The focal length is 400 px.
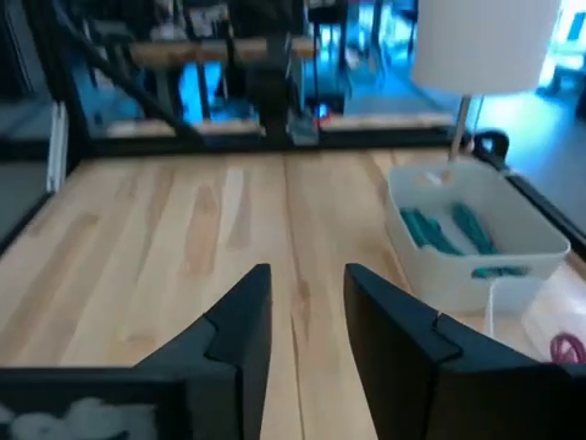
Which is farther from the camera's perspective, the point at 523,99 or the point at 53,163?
the point at 523,99

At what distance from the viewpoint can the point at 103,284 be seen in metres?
0.450

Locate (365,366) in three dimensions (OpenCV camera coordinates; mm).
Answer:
(17, 35, 97)

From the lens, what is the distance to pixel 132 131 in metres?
0.796

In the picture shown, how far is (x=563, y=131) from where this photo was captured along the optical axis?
3.132 metres

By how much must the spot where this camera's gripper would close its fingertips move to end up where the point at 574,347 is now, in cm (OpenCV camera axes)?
(22.9, 8.9, 22.9)

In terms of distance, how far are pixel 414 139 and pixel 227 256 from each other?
455 millimetres

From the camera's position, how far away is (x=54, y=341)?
38.1cm

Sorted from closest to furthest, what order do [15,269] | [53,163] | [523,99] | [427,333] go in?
1. [427,333]
2. [15,269]
3. [53,163]
4. [523,99]

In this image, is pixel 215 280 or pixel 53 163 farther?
pixel 53 163

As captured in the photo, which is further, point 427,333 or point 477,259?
point 477,259

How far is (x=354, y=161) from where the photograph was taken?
71.6 cm

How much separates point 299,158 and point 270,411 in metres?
0.487

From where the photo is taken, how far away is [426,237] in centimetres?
50.8

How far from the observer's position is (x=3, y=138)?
735 millimetres

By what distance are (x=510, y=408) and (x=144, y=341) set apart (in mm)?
389

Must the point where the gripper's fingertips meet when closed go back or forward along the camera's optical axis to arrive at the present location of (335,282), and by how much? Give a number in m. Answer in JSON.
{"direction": "forward", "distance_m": 0.347}

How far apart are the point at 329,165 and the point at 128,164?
1.189ft

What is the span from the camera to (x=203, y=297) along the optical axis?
0.435 meters

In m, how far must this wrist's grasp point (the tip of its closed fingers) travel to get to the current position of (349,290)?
0.009

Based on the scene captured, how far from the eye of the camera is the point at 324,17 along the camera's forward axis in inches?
18.73

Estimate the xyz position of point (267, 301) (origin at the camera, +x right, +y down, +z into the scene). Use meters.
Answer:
(-0.006, 0.018, 0.088)

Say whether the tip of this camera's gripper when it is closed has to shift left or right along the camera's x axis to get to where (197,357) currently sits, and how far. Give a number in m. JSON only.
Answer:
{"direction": "left", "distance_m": 0.021}

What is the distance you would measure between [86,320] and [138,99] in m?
0.412

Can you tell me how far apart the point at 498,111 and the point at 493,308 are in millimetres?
3594

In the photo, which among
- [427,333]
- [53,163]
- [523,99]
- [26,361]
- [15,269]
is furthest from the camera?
[523,99]

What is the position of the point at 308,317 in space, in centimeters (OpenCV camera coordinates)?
(1.5, 10.0, 41.4)
